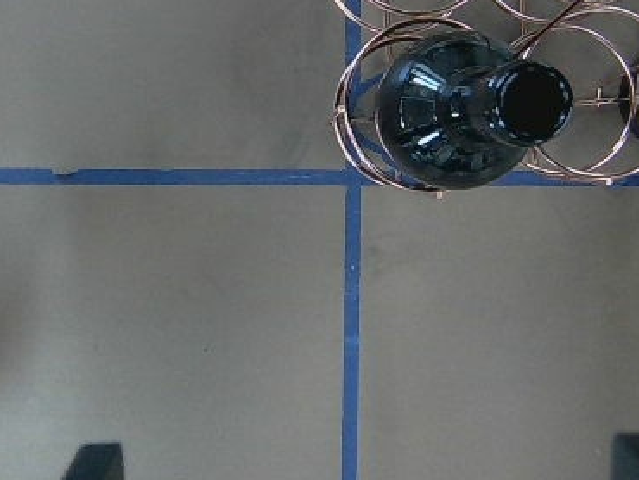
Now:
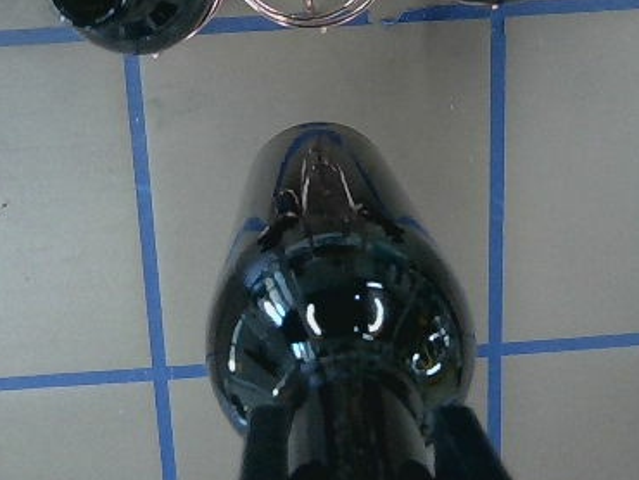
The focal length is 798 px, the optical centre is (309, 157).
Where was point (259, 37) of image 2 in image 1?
[483, 191]
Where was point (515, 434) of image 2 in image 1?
out of view
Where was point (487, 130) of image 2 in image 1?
out of view
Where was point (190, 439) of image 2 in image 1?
out of view
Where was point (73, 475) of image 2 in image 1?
out of view
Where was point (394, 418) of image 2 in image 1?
moved
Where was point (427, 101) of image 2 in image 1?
out of view
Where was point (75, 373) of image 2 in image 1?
out of view
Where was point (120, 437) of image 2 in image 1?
out of view
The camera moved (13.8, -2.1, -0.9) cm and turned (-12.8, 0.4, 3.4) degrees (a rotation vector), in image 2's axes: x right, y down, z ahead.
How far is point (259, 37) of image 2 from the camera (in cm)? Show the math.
Match in image 1: (483, 191)
Lens distortion: small
With the camera's turn undone = (483, 191) rotated by (12.8, -0.4, -3.4) degrees = (476, 1)
Disparity in x = 476 - 259 = 217 px
Pixels from centre = 476 - 309 = 167 px
Depth = (focal length × move right - pixels from centre × move ahead) / disparity = (798 × 13.8 - 167 × (-0.9)) / 217 = (11012.4 - (-150.3)) / 217 = 11162.7 / 217 = 51.4 cm
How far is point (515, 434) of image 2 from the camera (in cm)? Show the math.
Match in image 1: out of view, so can't triangulate
Estimated depth ≈ 58.8 cm
